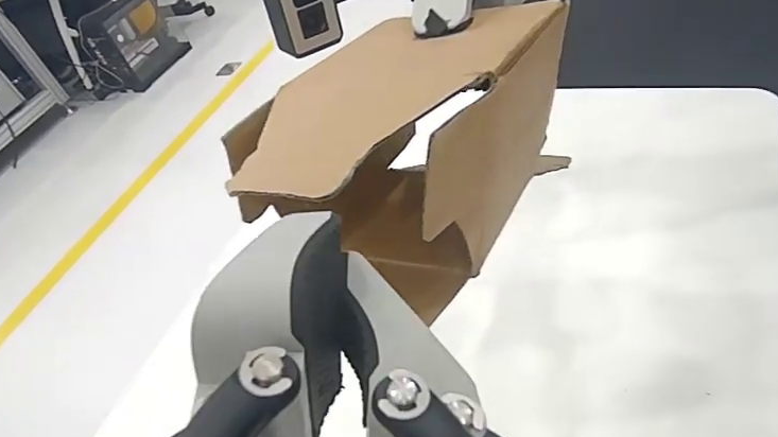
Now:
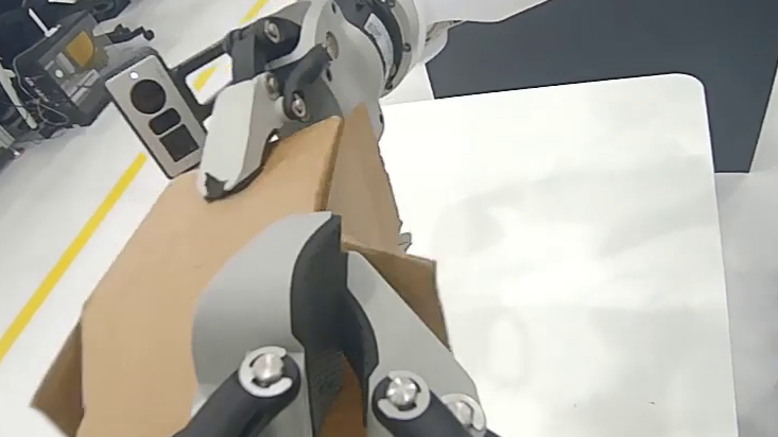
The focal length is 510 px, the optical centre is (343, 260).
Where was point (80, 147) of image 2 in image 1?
[132, 112]
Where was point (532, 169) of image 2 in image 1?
[602, 163]
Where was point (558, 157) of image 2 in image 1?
[630, 154]
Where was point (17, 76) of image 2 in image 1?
[80, 36]
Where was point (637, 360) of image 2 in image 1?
[695, 352]
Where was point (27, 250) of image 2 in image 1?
[70, 205]
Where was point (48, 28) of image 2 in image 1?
out of view
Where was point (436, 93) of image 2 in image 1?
hidden
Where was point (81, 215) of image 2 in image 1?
[126, 177]
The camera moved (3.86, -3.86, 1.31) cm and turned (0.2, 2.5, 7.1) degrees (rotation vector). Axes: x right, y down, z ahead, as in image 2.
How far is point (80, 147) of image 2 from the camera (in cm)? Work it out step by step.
Same point in image 1: (132, 112)
Lens distortion: small
With the camera's turn undone = (132, 112) rotated by (-0.2, -2.5, -7.1) degrees = (89, 140)
Parallax in x = 89 - 80 = 9 px, too small to triangulate
Depth: about 258.4 cm
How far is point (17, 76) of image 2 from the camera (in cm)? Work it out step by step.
Same point in image 1: (80, 36)
Lens distortion: too large to triangulate
Depth: about 255.0 cm
